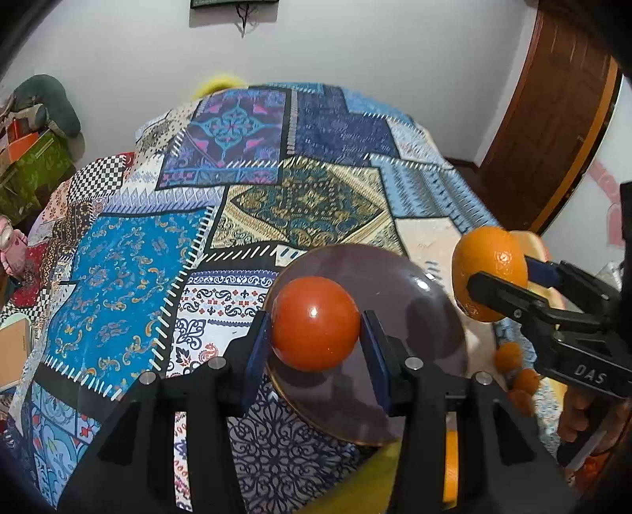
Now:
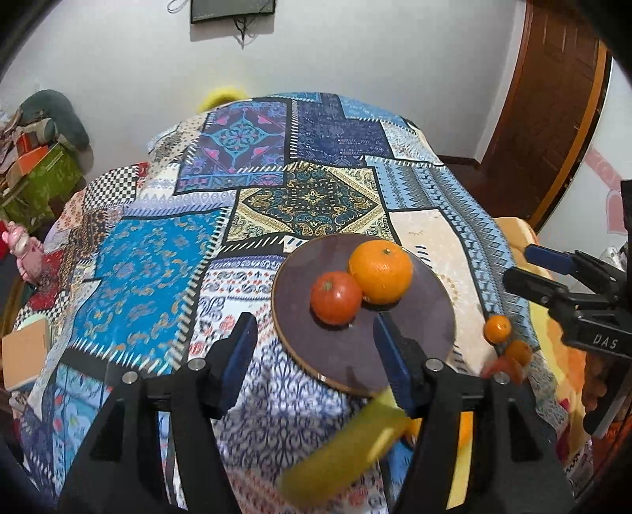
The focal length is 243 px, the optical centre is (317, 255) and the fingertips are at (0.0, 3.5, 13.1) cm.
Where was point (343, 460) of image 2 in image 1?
out of view
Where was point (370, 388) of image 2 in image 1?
[374, 432]
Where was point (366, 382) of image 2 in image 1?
[368, 423]
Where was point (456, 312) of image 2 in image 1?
[468, 338]
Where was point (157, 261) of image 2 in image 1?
[131, 269]
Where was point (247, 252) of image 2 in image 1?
[232, 264]
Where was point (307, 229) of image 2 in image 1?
[304, 237]
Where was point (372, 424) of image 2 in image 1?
[380, 471]
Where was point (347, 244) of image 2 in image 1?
[352, 259]
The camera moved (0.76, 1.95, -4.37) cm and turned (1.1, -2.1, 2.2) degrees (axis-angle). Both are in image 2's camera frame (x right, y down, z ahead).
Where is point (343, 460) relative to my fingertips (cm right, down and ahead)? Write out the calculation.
Match in image 1: out of view, so can't triangulate
Depth ≈ 11.4 cm
Right of the camera ≈ 1.7 cm
Down from the camera ≈ 13.2 cm
Offset = (right, down, depth) - fingertips = (1.7, 13.2, 11.4) - (0.0, 3.5, 13.1) = (1.7, 9.7, -1.7) cm
Would closing now pinch that exact spot? no
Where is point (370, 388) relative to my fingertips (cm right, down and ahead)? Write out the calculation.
Match in image 1: (374, 432)
Lens distortion: too large to triangulate
Depth ≈ 17.2 cm
Right of the camera ≈ 4.3 cm
Down from the camera ≈ 10.7 cm
Offset = (right, down, depth) - fingertips = (4.3, 10.7, 17.2) - (0.0, 3.5, 13.1) = (4.3, 7.2, 4.1) cm
Would closing now pinch that exact spot? no
